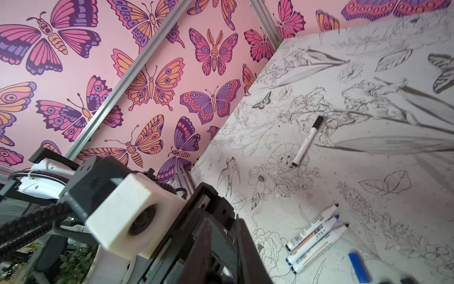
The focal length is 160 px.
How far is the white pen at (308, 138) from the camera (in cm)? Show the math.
True size ≈ 13.7 cm
Endpoints: (294, 166), (321, 116)
Apparent size = √((321 − 294)² + (166 − 116)²) = 57 px
Distance = focal length × true size / apparent size = 160 × 13.7 / 57 = 38.5 cm
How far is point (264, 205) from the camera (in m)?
0.398
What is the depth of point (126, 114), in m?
0.602
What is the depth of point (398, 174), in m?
0.267
